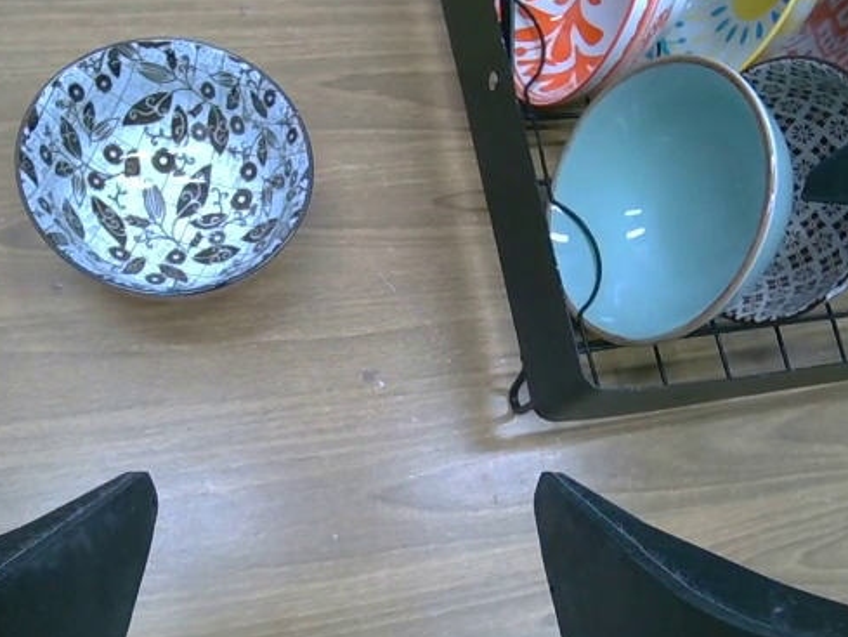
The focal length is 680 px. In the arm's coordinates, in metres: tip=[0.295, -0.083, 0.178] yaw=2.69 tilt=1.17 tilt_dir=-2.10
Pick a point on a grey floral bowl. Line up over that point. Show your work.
Grey floral bowl: pixel (165, 160)
Where the gripper would land: (296, 548)
Offset right in the picture ≈ -0.068 m
Offset up in the picture ≈ 0.177 m
Picture right, in the arm's axes = (cos(yaw), sin(yaw)) = (cos(2.69), sin(2.69)) = (-0.900, 0.436)
Picture up, in the arm's axes = (-sin(yaw), cos(yaw)) = (-0.436, -0.900)
Move = offset right × picture right + offset up × picture up = -0.068 × (-0.900, 0.436) + 0.177 × (-0.436, -0.900) = (-0.016, -0.189) m
Goal = tip + move = (0.295, -0.083) + (-0.016, -0.189) = (0.279, -0.272) m
Distance to move = √((-0.016)² + (-0.189)²) = 0.190 m
Lined up before moving (within 0.02 m)? 0.190 ≥ 0.02, so no
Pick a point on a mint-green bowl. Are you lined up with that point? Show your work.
Mint-green bowl: pixel (673, 170)
Where the gripper would land: (296, 548)
Offset right in the picture ≈ 0.160 m
Offset up in the picture ≈ 0.162 m
Picture right, in the arm's axes = (cos(yaw), sin(yaw)) = (cos(2.69), sin(2.69)) = (-0.900, 0.436)
Picture up, in the arm's axes = (-sin(yaw), cos(yaw)) = (-0.436, -0.900)
Move = offset right × picture right + offset up × picture up = 0.160 × (-0.900, 0.436) + 0.162 × (-0.436, -0.900) = (-0.215, -0.076) m
Goal = tip + move = (0.295, -0.083) + (-0.215, -0.076) = (0.080, -0.159) m
Distance to move = √((-0.215)² + (-0.076)²) = 0.228 m
Lined up (within 0.02 m)? 0.228 ≥ 0.02, so no
